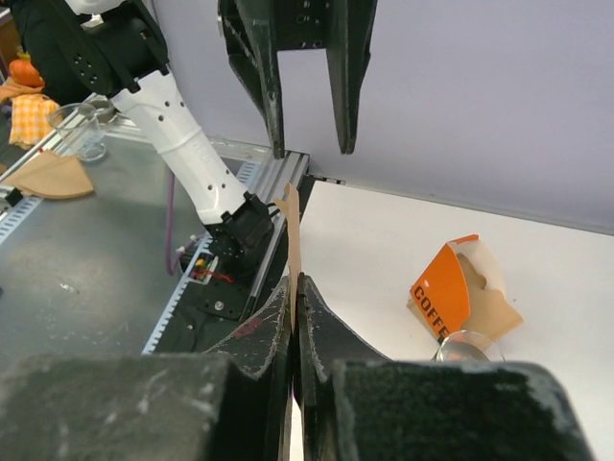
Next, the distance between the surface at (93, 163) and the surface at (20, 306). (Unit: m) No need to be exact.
It's about 0.33 metres.

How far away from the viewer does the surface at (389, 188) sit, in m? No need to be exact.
Close to 0.83 metres.

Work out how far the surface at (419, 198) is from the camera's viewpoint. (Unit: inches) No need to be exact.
Somewhere near 32 inches.

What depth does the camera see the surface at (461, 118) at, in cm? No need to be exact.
I'd say 67 centimetres.

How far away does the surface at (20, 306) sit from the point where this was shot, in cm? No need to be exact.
Depth: 58 centimetres.

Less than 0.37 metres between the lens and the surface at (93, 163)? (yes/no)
no

